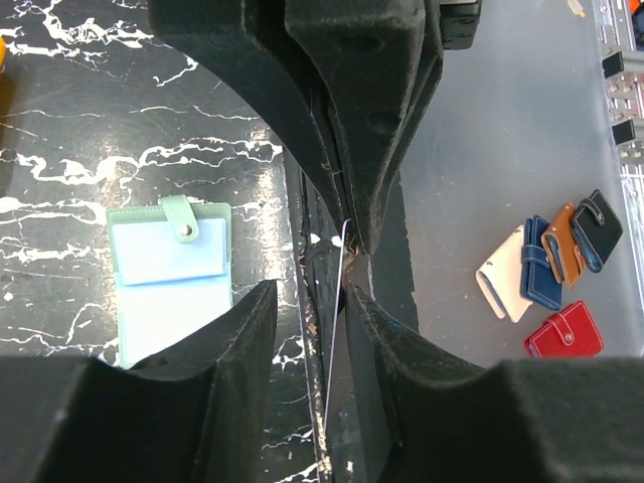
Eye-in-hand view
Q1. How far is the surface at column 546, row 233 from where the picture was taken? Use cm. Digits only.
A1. 48.0

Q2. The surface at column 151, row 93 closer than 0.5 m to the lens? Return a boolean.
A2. true

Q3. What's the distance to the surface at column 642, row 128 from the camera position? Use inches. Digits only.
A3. 23.1

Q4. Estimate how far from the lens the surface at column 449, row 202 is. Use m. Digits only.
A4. 0.485

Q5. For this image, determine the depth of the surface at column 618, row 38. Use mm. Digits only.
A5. 621

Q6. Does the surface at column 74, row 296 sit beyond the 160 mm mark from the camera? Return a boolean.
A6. true

